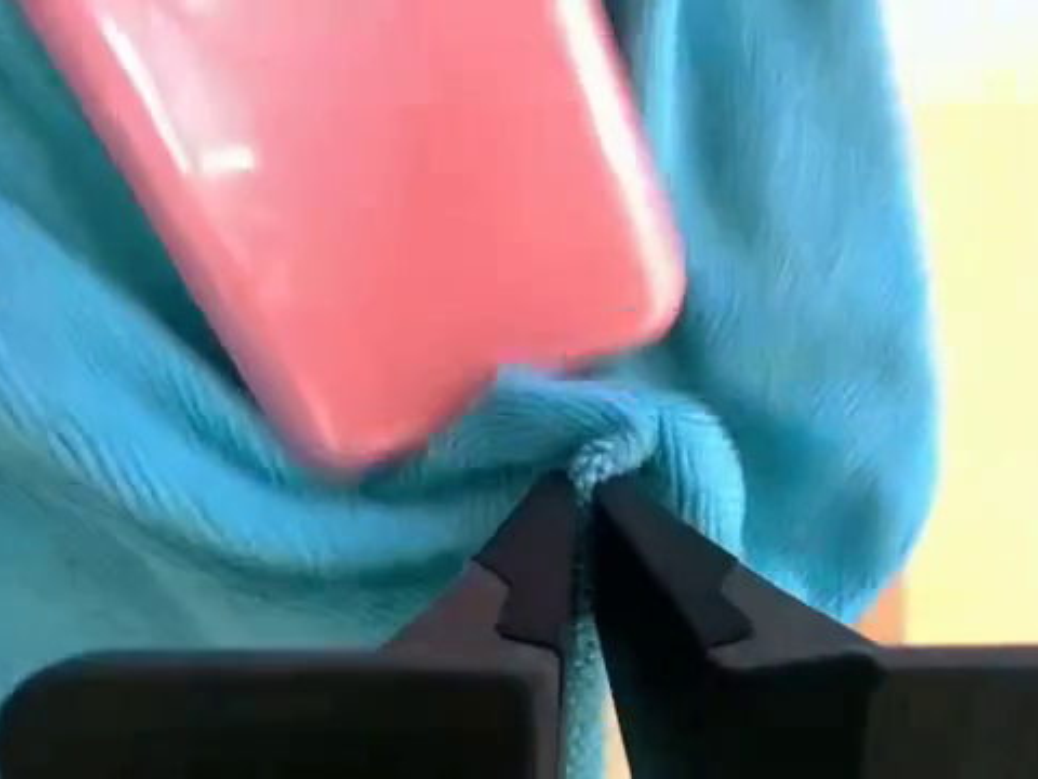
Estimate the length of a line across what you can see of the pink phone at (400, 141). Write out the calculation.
Physical span ≈ 7.3 cm
Edges: (168, 248), (611, 45)
Span in pixels = √((611 − 168)² + (248 − 45)²) = 487 px
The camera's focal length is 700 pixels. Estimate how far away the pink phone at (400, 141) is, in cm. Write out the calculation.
Depth = focal length × physical span / span in pixels = 700 × 7.3 / 487 = 10.5 cm
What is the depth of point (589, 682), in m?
0.098
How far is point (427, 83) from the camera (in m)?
0.101
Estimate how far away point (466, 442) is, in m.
0.111
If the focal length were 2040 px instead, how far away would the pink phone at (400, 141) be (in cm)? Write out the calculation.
Depth = focal length × physical span / span in pixels = 2040 × 7.3 / 487 = 30.6 cm
